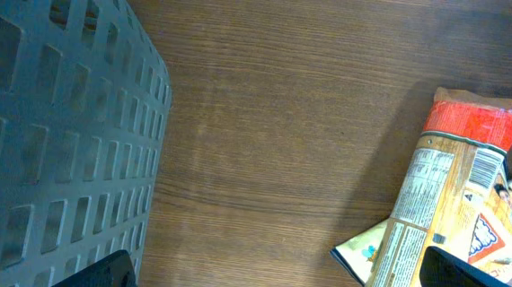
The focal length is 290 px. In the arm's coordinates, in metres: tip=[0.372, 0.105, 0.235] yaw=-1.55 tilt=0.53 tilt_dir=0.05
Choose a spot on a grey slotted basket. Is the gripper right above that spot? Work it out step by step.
Grey slotted basket: at (82, 89)
Going straight down, the gripper lands at: (281, 206)
Offset right in the image ≈ -0.122 m
Offset up in the image ≈ 0.084 m
Image right, in the arm's axes = (cos(yaw), sin(yaw)) = (cos(-1.55), sin(-1.55)) = (0.021, -1.000)
Image up, in the arm's axes = (-sin(yaw), cos(yaw)) = (1.000, 0.021)
Move = offset right × image right + offset up × image up = -0.122 × (0.021, -1.000) + 0.084 × (1.000, 0.021) = (0.081, 0.124) m
New position = tip + move = (0.372, 0.105) + (0.081, 0.124) = (0.453, 0.229) m
Distance to move = √(0.081² + 0.124²) = 0.148 m
Lined up (within 0.02 m)? 0.148 ≥ 0.02, so no
